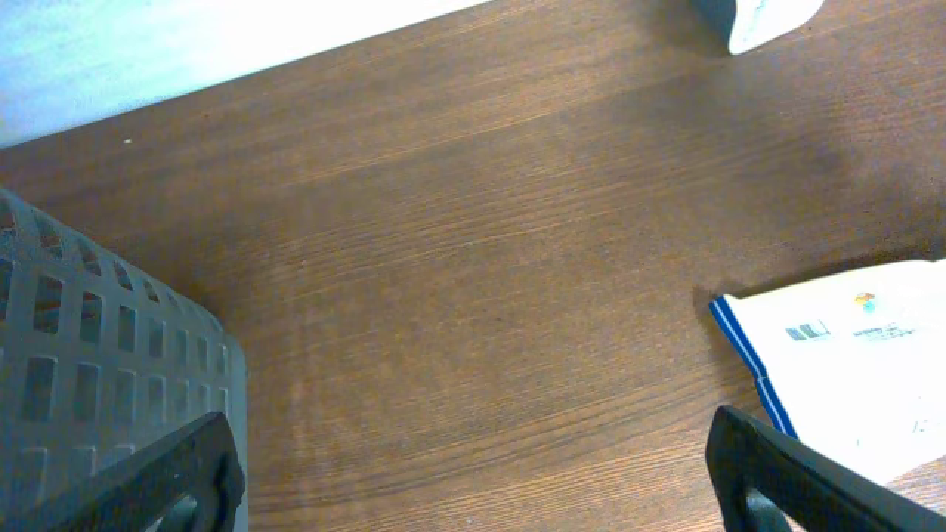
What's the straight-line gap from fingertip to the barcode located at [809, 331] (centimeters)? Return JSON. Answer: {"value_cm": 32.2}
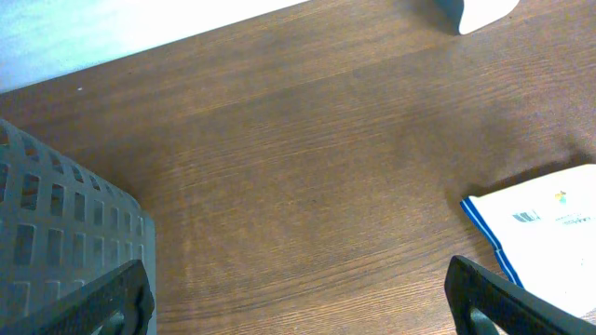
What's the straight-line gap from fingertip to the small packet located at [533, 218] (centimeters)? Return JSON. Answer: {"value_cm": 33.1}
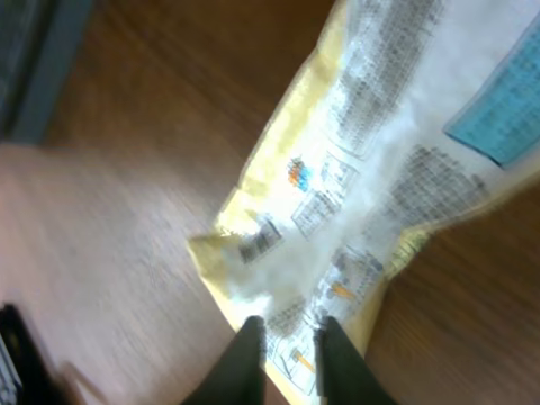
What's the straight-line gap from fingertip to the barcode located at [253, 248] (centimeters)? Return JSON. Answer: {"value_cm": 10.7}
